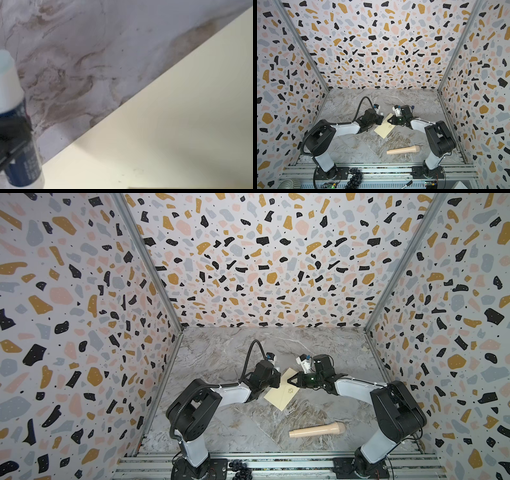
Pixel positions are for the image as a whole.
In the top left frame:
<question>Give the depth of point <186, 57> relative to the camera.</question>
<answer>Around 15.5 cm.</answer>
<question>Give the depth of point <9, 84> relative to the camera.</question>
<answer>Around 8.8 cm.</answer>
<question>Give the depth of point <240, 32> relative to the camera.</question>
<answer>Around 14.5 cm.</answer>
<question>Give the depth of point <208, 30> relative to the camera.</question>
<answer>Around 15.3 cm.</answer>
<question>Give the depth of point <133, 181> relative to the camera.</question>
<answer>Around 15.3 cm.</answer>
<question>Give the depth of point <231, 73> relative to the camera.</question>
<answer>Around 14.3 cm.</answer>
